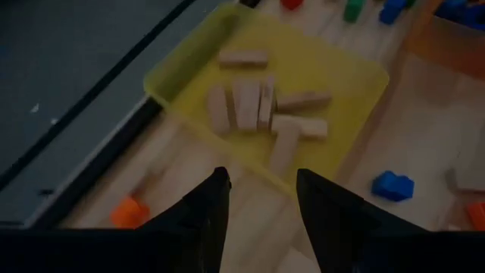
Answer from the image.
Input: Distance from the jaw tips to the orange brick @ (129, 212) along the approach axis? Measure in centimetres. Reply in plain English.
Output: About 13.8 cm.
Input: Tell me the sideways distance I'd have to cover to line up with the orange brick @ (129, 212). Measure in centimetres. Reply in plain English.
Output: From here, 14.2 cm left.
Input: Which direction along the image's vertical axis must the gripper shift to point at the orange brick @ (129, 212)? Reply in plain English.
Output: Move down in the image.
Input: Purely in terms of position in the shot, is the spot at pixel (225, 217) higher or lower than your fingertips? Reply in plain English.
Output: The spot at pixel (225, 217) is lower in the shot.
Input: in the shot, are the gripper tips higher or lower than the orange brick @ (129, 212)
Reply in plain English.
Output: The gripper tips are higher in the shot.
